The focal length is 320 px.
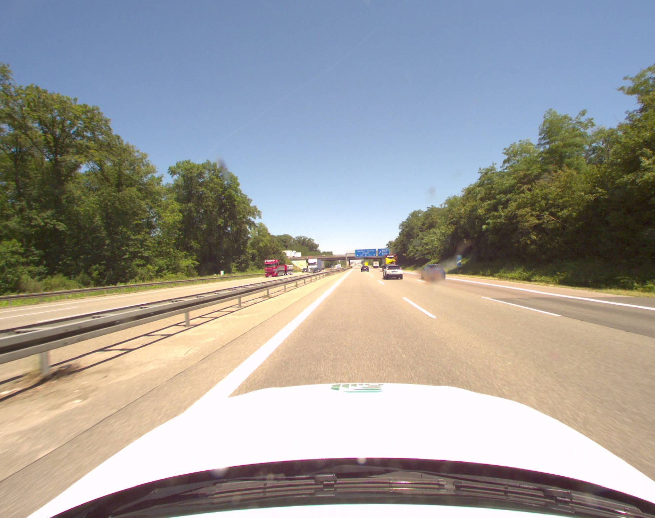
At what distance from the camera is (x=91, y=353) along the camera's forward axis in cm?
672

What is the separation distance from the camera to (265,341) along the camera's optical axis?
6843mm

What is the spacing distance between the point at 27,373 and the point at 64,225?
50262 mm

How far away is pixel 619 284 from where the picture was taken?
60.4 feet

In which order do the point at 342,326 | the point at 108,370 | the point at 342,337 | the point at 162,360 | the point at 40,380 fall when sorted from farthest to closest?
1. the point at 342,326
2. the point at 342,337
3. the point at 162,360
4. the point at 108,370
5. the point at 40,380

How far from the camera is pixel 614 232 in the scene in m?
19.7

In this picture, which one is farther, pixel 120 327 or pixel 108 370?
pixel 120 327

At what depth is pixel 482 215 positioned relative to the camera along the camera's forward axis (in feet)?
136

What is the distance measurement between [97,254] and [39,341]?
54.2 m

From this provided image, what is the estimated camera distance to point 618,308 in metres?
10.2

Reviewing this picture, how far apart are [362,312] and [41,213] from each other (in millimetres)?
51068

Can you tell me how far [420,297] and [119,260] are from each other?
169 ft

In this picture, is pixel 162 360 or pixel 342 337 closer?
pixel 162 360

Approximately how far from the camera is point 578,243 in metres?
24.2

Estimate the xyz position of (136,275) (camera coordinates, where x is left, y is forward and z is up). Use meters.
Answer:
(31.84, 57.40, -2.84)

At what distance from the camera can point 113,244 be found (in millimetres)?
50669

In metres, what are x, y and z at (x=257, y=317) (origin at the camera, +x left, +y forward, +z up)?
(2.17, 10.46, -1.82)

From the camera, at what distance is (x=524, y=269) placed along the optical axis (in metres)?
30.1

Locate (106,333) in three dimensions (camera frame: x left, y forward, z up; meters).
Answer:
(3.68, 5.79, -1.25)

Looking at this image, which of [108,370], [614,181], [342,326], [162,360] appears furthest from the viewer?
[614,181]

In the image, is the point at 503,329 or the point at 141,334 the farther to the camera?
the point at 141,334

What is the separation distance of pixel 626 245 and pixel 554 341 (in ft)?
65.4

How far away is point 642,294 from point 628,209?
1058 centimetres
